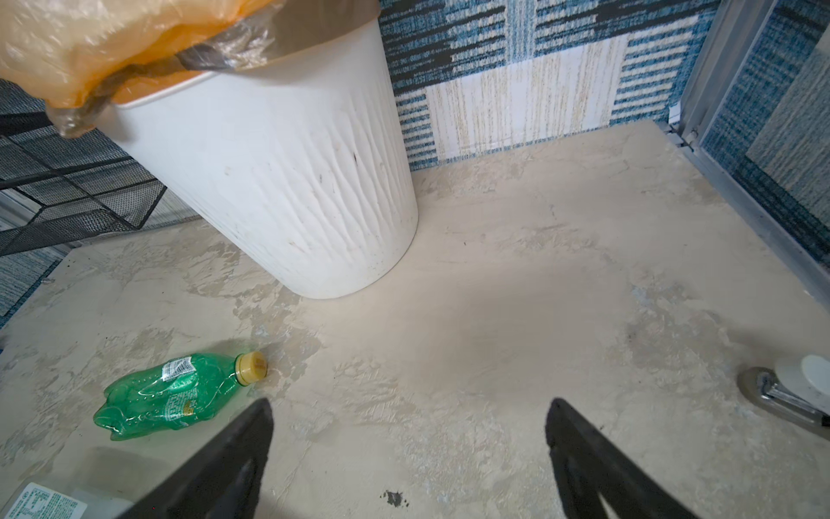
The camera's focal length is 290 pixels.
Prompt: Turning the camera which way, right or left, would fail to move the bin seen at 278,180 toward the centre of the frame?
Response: right

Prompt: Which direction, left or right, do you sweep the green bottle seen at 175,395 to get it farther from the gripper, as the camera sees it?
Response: left

